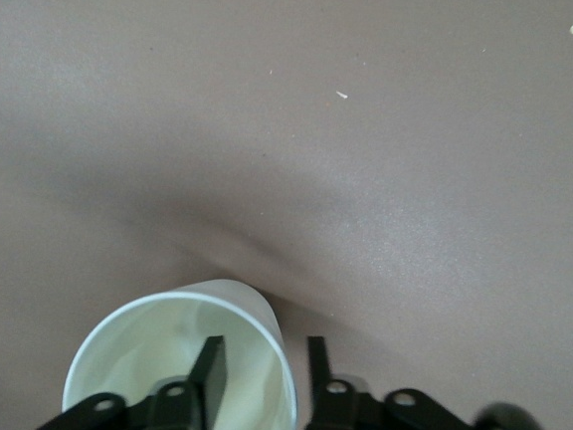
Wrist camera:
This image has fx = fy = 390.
the spot at x=115, y=315 z distance from camera: 13.2 cm
estimated depth of the spot at x=152, y=121: 20.4 cm
far object the spot at x=339, y=166 vs the spot at x=252, y=423: The spot at x=339, y=166
camera depth of the spot at x=263, y=216: 20.2 cm
the spot at x=276, y=295 distance to camera: 20.3 cm
depth at the spot at x=95, y=153: 20.4 cm
